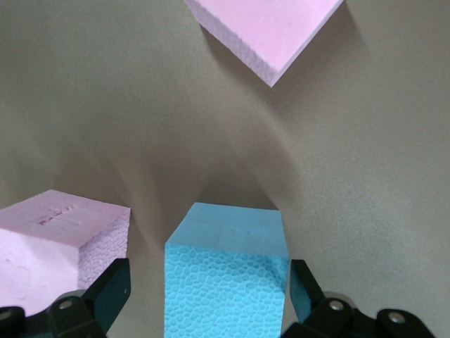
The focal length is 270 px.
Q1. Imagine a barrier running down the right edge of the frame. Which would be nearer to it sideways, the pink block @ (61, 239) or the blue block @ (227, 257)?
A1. the blue block

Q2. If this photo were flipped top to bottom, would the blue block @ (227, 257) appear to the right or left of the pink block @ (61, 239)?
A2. right

